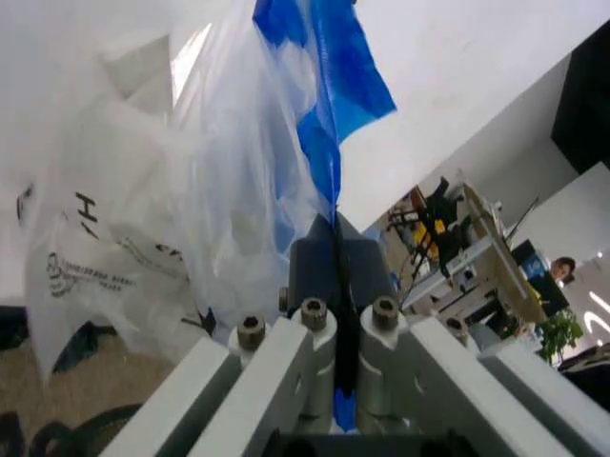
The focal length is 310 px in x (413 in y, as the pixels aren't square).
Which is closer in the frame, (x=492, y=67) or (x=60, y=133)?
(x=60, y=133)

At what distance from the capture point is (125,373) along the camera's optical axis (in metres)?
0.54

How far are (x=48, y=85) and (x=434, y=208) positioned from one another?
3.26 meters

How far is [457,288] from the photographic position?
2664 millimetres

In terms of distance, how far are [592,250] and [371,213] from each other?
512.5cm

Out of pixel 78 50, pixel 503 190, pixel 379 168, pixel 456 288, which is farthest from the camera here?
pixel 503 190

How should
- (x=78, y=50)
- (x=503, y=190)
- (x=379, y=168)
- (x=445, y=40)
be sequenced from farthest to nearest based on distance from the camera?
(x=503, y=190) → (x=379, y=168) → (x=445, y=40) → (x=78, y=50)

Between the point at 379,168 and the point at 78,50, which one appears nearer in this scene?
the point at 78,50

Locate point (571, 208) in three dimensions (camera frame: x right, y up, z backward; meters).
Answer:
(3.804, 0.222, -4.382)

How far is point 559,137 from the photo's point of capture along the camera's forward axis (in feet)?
15.86

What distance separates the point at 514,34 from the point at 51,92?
0.61 meters

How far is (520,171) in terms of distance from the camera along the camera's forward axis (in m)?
4.84

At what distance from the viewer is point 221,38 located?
0.867ft

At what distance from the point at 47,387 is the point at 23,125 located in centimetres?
33.3

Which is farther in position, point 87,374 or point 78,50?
point 87,374

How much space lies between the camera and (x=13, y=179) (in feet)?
0.98

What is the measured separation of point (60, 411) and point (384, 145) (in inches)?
23.59

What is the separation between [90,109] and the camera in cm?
28.0

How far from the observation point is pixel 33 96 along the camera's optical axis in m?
0.26

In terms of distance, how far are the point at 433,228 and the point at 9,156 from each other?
332.6 centimetres

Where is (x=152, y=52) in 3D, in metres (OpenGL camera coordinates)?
(-0.136, 0.119, -0.273)

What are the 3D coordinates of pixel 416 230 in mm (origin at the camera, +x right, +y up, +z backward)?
(1269, -10, -3492)

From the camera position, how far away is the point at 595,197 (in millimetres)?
4338
